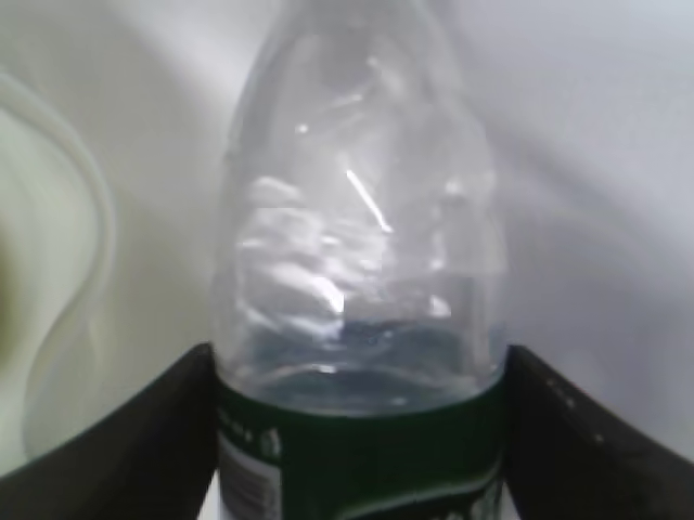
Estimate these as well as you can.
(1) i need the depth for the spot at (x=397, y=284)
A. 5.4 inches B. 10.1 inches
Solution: A.
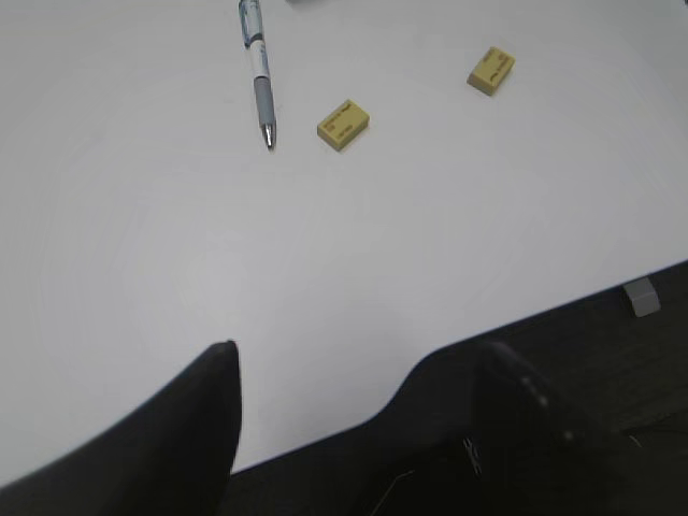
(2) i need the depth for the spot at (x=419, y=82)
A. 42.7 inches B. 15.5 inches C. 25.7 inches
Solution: B.
